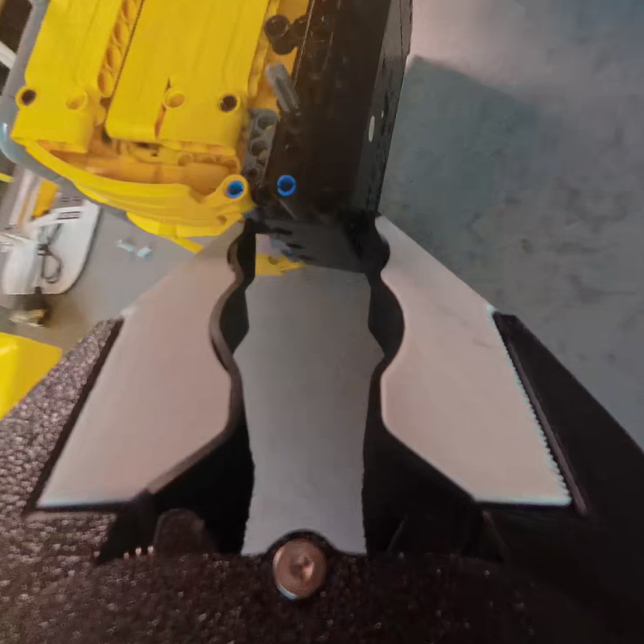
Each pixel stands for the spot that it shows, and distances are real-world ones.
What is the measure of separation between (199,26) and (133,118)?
0.033m

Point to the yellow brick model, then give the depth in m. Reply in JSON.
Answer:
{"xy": [147, 51], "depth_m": 0.124}

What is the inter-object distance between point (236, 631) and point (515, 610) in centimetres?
2.9

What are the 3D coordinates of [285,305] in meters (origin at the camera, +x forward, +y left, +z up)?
(0.205, 0.017, 0.009)

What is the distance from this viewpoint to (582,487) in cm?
6.8

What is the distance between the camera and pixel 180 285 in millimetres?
103

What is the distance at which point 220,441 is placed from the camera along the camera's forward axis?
0.237 feet

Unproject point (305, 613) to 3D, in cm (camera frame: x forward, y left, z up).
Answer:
(5.3, 0.2, -3.0)

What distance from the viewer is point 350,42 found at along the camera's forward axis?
11.9 cm

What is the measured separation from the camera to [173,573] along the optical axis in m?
0.055

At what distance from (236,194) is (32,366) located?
20.2cm

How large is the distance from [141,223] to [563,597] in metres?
0.148

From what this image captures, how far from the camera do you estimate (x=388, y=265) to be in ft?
0.362

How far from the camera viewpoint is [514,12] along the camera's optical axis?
16.5 centimetres

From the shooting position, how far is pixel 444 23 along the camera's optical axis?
18.3cm
